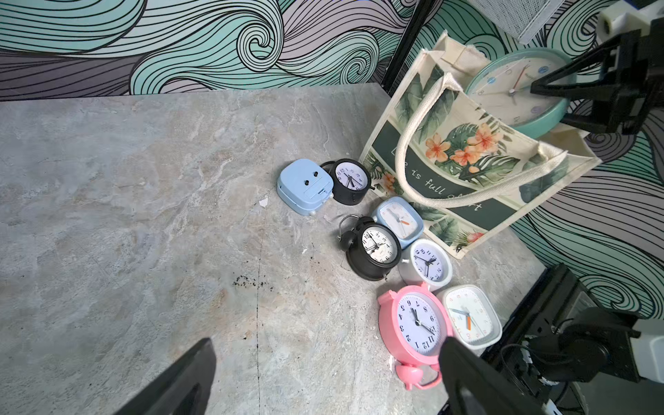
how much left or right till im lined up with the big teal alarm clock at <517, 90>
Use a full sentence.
In the left-right direction, the big teal alarm clock at <517, 90> is displaced from the claw by 0.271 m right.
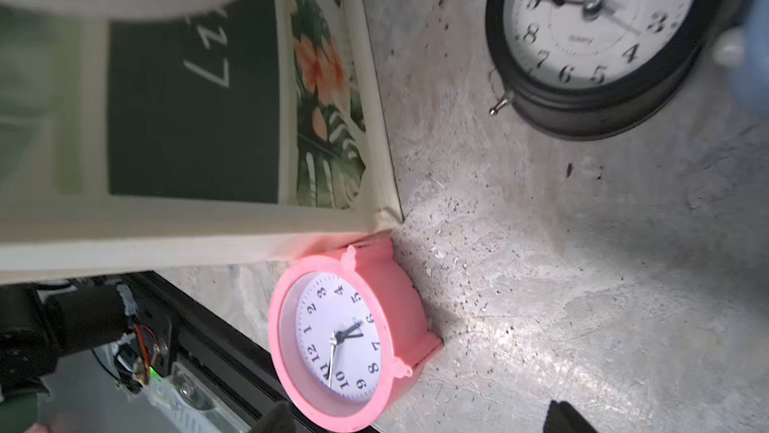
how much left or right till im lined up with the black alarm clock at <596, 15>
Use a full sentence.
In the left-right direction, the black alarm clock at <596, 15> is displaced from the claw by 0.073 m right.
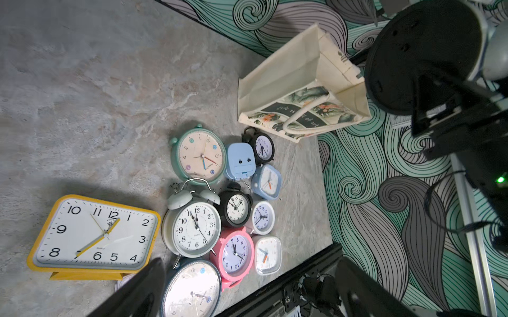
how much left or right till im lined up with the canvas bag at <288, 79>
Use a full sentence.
In the left-right direction, the canvas bag at <288, 79> is displaced from the claw by 0.087 m right.
